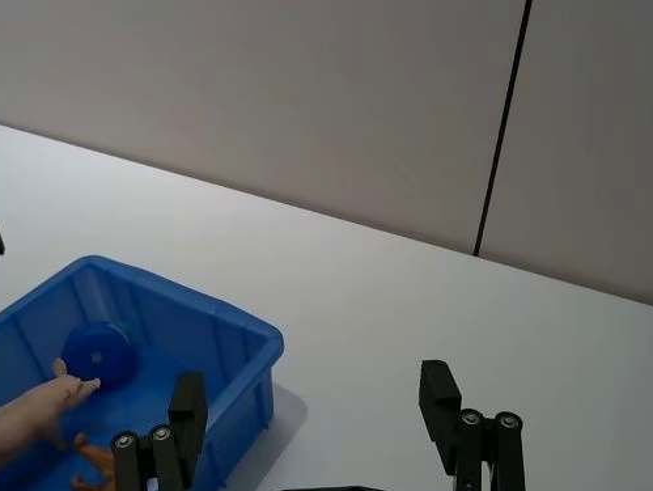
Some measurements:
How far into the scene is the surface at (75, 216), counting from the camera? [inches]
about 21.8 in
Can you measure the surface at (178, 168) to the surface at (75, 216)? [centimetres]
about 13.7 cm
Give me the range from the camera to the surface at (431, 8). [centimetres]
about 40.4 cm
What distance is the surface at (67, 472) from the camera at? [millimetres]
about 310 mm
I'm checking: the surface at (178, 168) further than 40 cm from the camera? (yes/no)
yes
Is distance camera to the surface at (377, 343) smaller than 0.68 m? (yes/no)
yes
